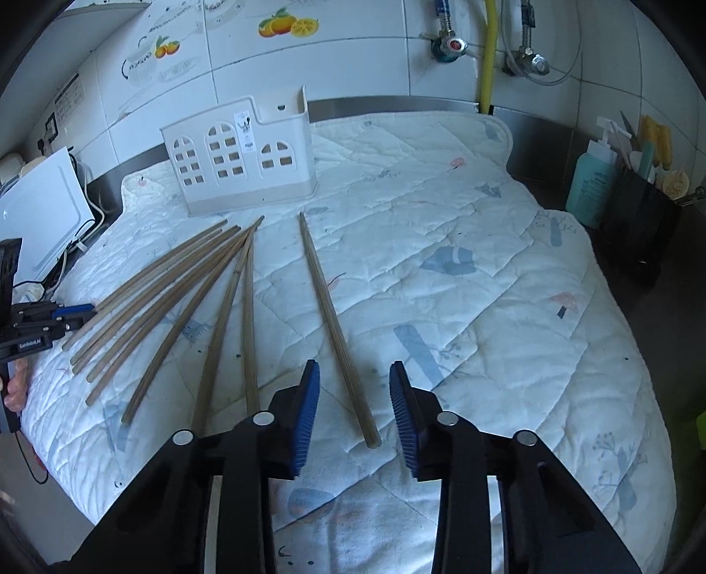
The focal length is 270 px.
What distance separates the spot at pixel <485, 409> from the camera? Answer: The spot at pixel <485, 409> sits about 4.7 in away.
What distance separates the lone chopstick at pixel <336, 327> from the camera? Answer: The lone chopstick at pixel <336, 327> sits about 6.6 in away.
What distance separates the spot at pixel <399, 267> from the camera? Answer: The spot at pixel <399, 267> sits about 8.0 in away.
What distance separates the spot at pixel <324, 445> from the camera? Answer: The spot at pixel <324, 445> sits about 4.6 in away.
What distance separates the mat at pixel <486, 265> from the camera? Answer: The mat at pixel <486, 265> sits about 7.7 in away.
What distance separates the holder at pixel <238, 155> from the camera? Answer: The holder at pixel <238, 155> sits about 10.5 in away.
